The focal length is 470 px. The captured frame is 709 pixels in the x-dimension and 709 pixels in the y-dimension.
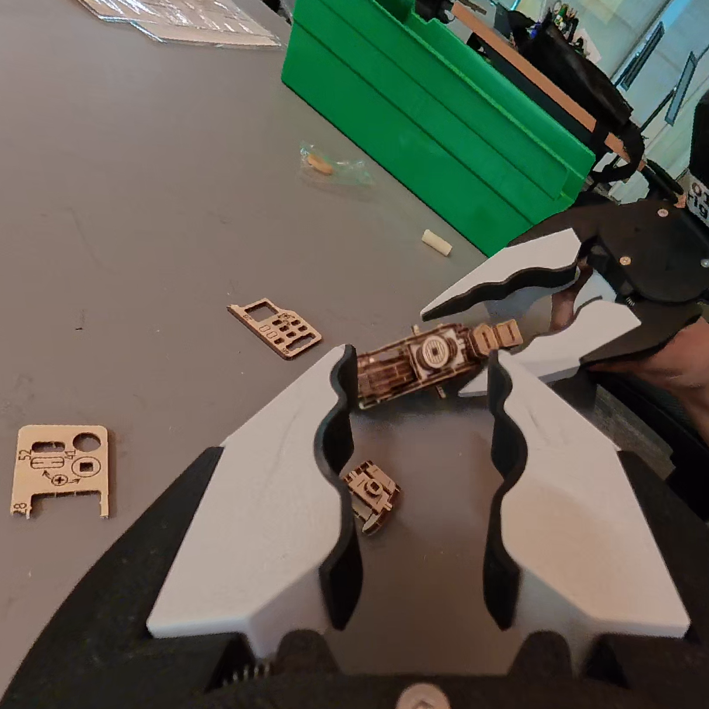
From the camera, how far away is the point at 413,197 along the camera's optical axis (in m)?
0.45

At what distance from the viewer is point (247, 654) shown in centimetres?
6.2

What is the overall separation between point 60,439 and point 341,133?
0.39 m

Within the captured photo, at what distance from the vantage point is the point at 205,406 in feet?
0.64

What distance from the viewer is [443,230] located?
43.1 cm

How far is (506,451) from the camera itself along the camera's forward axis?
0.10 m

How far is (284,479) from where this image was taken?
0.09m

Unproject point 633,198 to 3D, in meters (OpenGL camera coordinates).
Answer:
(2.567, 1.424, -4.060)

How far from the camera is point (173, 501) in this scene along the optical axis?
3.33 inches

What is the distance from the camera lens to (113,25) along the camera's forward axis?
0.39m

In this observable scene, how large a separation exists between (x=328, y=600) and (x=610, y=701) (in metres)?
0.04

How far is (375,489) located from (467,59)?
55.9 centimetres

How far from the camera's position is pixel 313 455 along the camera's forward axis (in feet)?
0.30

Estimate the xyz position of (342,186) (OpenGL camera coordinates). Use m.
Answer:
(-0.005, 0.131, -0.391)

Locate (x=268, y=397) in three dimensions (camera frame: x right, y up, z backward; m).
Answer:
(-0.035, -0.020, -0.211)
